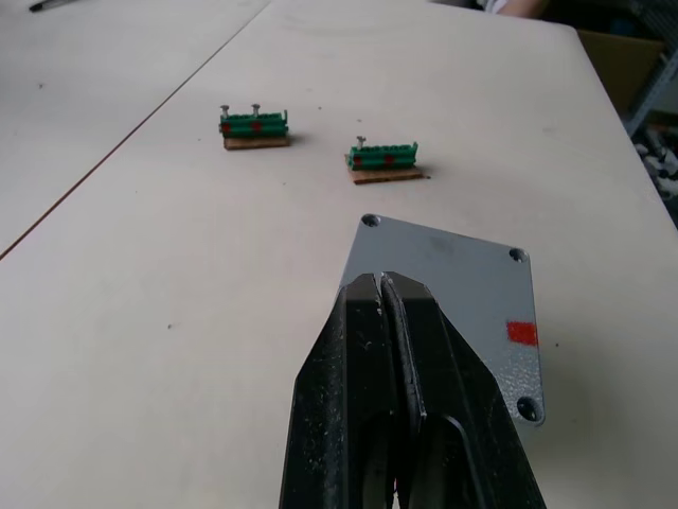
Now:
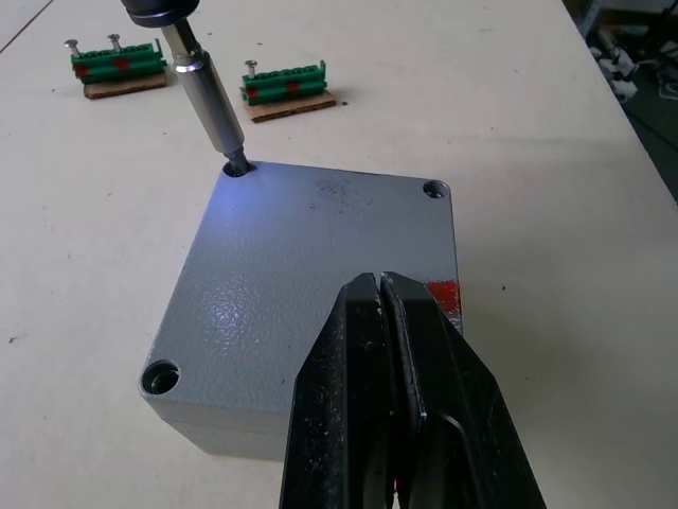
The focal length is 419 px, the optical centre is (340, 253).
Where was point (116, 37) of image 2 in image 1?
[257, 106]
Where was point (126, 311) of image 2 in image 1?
[256, 317]
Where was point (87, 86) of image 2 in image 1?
[226, 139]
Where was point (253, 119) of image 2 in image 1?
[355, 181]
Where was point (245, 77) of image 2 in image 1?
[353, 148]
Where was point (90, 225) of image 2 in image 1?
[228, 248]
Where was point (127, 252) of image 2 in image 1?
[257, 273]
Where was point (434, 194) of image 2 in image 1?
[516, 259]
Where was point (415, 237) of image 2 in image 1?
[503, 287]
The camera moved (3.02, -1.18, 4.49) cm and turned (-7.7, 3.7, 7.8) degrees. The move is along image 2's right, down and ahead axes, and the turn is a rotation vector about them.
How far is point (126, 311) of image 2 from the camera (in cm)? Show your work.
Match in image 1: (256, 317)
Lens distortion: small
Corrected for the turn = (256, 317) rotated by (7.7, -3.7, -7.8) degrees = (235, 273)
Disparity in x = 235 - 126 = 109 px
Pixels from centre = 235 - 340 = -105 px
Depth = (focal length · move right - pixels from centre · move ahead) / disparity = (419 · 3.02 - (-105) · 4.49) / 109 = (1265.38 - (-471.45)) / 109 = 1736.83 / 109 = 15.9 cm
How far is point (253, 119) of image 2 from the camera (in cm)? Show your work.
Match in image 1: (355, 181)
Lens distortion: small
Corrected for the turn = (355, 181) rotated by (7.7, -3.7, -7.8) degrees = (314, 122)
Disparity in x = 314 - 253 = 61 px
Pixels from centre = 314 - 340 = -26 px
Depth = (focal length · move right - pixels from centre · move ahead) / disparity = (419 · 3.02 - (-26) · 4.49) / 61 = (1265.38 - (-116.74)) / 61 = 1382.12 / 61 = 22.7 cm
